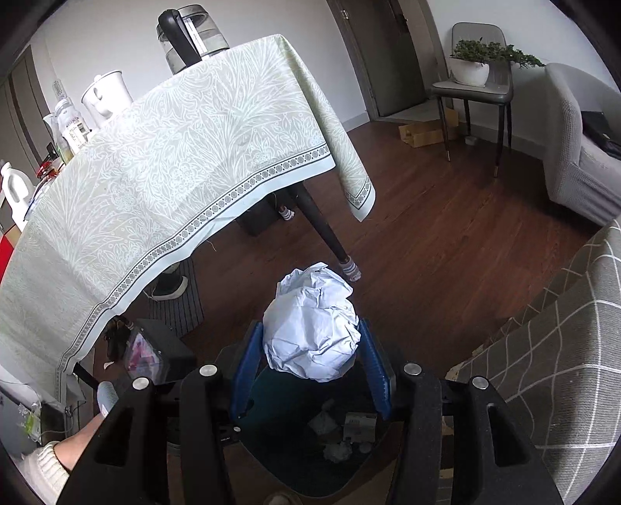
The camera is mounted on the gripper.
Looking through the camera, the crumpled white paper ball at <310, 326> is about 105 millimetres away.
The depth of the pale green cloth at <174, 175> is 317 millimetres.
From where the picture was taken, the surface at <364, 77> is about 1604 millimetres away.
